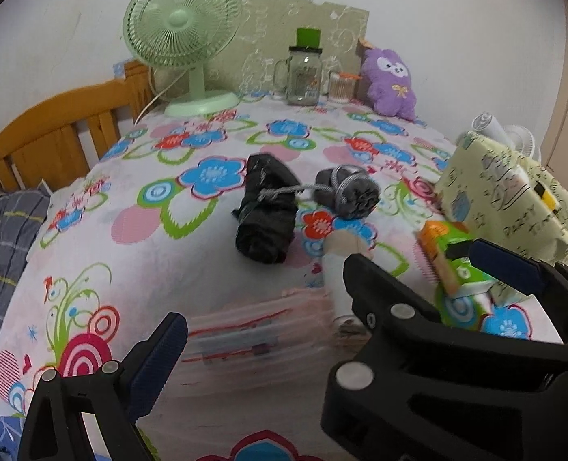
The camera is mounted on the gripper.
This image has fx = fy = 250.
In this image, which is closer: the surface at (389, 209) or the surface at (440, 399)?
surface at (440, 399)
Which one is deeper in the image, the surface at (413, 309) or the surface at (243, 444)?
surface at (243, 444)
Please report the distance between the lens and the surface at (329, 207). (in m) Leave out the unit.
0.232
